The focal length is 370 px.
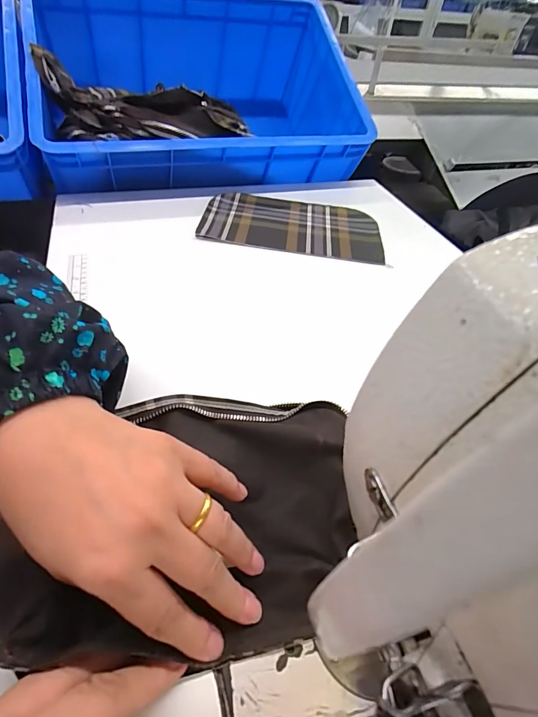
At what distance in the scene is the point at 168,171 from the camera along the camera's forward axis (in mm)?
545

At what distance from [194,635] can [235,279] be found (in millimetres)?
418

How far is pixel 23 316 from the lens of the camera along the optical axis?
7.56 inches

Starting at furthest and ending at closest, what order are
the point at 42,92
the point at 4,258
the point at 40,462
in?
1. the point at 42,92
2. the point at 4,258
3. the point at 40,462

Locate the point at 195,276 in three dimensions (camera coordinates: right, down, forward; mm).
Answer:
(-108, -120, 531)

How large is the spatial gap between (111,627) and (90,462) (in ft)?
0.264

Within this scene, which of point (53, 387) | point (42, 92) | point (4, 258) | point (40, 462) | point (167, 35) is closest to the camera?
point (40, 462)

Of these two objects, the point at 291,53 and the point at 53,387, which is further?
the point at 291,53

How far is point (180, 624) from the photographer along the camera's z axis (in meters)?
0.181

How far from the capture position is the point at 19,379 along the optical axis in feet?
0.602

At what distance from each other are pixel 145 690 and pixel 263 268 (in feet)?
1.426

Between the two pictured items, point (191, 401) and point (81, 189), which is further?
point (81, 189)

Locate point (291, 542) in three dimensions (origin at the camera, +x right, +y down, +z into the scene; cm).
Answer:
(1.3, 11.5, 24.1)

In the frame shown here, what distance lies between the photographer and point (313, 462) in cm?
26.4

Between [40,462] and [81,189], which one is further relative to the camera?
[81,189]

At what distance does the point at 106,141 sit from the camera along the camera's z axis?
0.482 metres

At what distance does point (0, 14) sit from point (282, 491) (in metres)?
0.779

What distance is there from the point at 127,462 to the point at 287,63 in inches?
35.09

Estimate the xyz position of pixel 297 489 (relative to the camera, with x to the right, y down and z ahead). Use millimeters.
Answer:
(18, 88, 259)

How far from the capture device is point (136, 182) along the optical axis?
0.545 meters

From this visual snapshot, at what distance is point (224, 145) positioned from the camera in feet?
1.752

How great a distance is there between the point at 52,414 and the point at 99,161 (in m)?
0.451

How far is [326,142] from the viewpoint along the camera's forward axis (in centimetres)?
57.7
